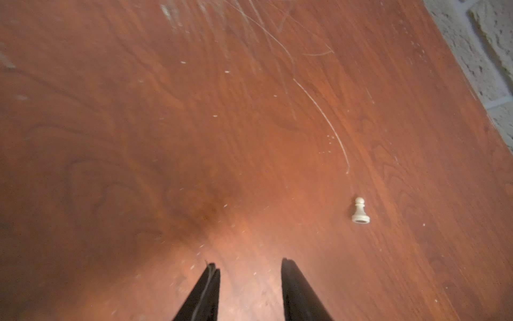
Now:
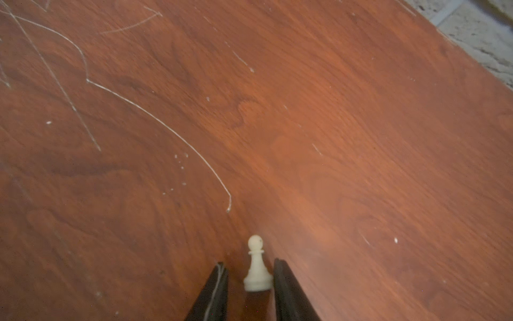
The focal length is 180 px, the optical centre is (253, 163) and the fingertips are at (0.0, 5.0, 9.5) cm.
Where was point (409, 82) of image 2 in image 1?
[458, 142]
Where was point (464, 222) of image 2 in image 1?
[463, 232]
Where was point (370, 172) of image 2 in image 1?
[421, 184]
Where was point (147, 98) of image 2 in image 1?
[320, 99]
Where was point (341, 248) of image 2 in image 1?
[395, 215]
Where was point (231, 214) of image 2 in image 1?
[347, 176]
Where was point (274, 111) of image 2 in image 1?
[379, 130]
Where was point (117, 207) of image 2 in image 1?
[299, 151]
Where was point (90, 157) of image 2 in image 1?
[290, 121]
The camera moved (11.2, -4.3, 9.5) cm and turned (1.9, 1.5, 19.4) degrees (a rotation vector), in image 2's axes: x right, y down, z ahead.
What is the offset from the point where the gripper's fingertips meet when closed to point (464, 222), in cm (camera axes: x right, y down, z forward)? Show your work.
Same point in image 1: (463, 232)
Lens distortion: small
Without the rotation = (463, 232) rotated by (-1.9, -1.5, -19.4) degrees = (465, 165)
Parallax in y = 165 - 222 = -57 px
Pixels from centre = 165 - 163 = 2 px
Depth = (focal length × move down - pixels from centre × move ahead) / parallax = (180 × (-4.3) - 2 × 9.5) / (-57) = (-774 - 19) / (-57) = -793 / (-57) = 13.9 cm
Right of the camera ≈ 16.4 cm
Down from the camera ≈ 4.3 cm
From the fingertips = (right, down, depth) - fingertips = (16.4, 4.3, 13.9) - (0.0, 5.0, 9.5) = (16.4, -0.7, 4.4) cm
Is that point where the fingertips would close? no
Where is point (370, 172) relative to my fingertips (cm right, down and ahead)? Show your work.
Same point in image 1: (421, 184)
Lens distortion: small
Without the rotation = (421, 184) rotated by (-1.9, -1.5, -19.4) degrees = (411, 134)
Parallax in x = 411 - 370 = 41 px
Pixels from centre = 411 - 253 = 158 px
Depth = (focal length × move right - pixels from centre × move ahead) / parallax = (180 × 11.2 - 158 × 9.5) / 41 = (2016 - 1501) / 41 = 515 / 41 = 12.6 cm
Right of the camera = (x - centre x) × depth / focal length = (370 - 253) × 12.6 / 180 = 8.2 cm
Down from the camera = (y - centre y) × depth / focal length = (172 - 163) × 12.6 / 180 = 0.6 cm
From the fingertips = (right, down, depth) - fingertips = (8.2, 0.6, 12.6) - (0.0, 5.0, 9.5) = (8.2, -4.4, 3.1) cm
Is that point where the fingertips would close? no
